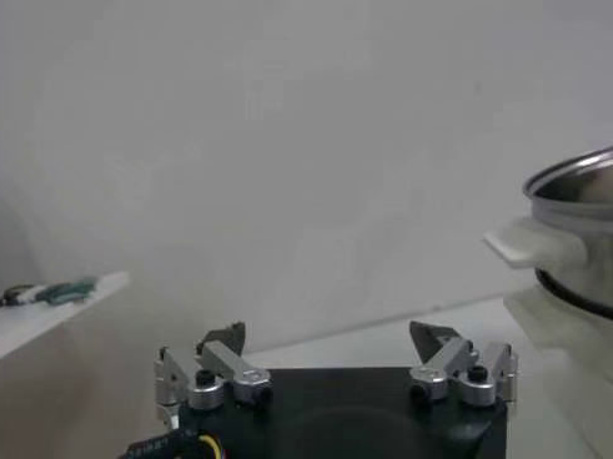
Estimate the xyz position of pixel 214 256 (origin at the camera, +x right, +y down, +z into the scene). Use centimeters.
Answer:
(-15.6, 4.5, 69.3)

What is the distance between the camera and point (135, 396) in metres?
0.762

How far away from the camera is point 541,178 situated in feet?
1.184

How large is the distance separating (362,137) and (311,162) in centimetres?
8.7

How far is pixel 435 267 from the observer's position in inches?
25.70

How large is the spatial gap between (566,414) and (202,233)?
21.46 inches

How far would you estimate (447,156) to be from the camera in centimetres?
61.8

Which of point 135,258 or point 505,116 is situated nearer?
point 505,116

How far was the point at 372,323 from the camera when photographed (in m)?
0.676

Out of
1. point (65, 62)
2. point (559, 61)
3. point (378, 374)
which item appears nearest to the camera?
point (378, 374)

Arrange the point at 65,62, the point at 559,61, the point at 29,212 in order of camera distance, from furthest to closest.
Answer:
the point at 29,212 > the point at 65,62 > the point at 559,61

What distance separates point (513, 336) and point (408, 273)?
0.597 feet

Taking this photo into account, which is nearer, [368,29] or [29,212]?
[368,29]

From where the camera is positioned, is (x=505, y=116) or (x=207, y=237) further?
(x=207, y=237)

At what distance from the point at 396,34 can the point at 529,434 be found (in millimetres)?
526

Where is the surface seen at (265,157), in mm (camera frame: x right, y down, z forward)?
(-65, -113, 651)

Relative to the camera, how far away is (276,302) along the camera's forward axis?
695 millimetres

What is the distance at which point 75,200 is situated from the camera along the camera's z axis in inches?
27.73

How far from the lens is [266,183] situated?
659 mm

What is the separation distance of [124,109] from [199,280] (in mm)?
306

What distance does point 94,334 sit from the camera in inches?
29.47

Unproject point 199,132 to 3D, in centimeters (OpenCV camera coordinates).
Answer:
(-17.2, -15.4, 65.7)

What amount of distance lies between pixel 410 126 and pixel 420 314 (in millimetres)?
297
